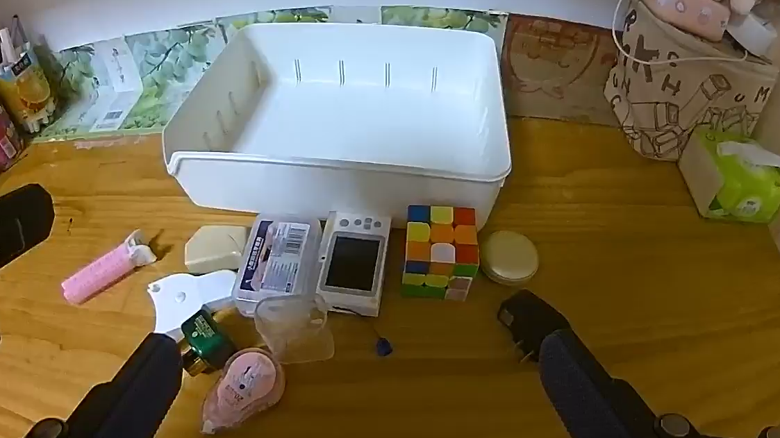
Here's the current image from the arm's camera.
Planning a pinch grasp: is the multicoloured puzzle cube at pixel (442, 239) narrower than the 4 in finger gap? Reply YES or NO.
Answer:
YES
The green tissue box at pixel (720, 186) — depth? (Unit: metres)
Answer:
about 0.343 m
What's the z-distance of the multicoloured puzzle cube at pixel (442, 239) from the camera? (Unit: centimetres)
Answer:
about 31.8 cm
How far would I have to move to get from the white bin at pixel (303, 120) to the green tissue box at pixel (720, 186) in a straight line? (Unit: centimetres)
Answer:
about 48.8 cm
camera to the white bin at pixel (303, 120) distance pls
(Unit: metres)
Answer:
about 0.498 m
